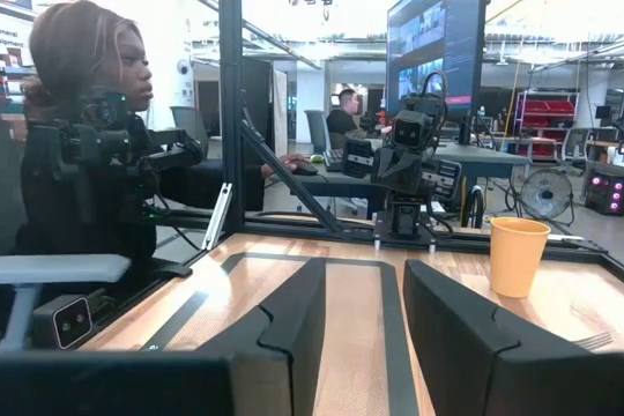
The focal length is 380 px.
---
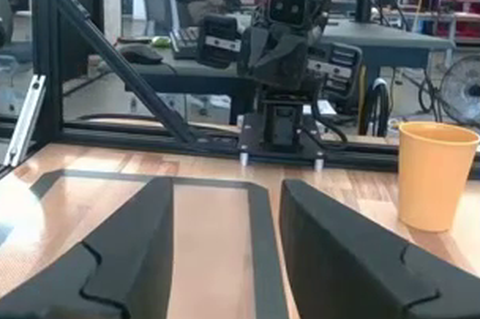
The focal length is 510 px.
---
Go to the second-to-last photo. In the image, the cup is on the right.
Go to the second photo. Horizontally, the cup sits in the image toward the right.
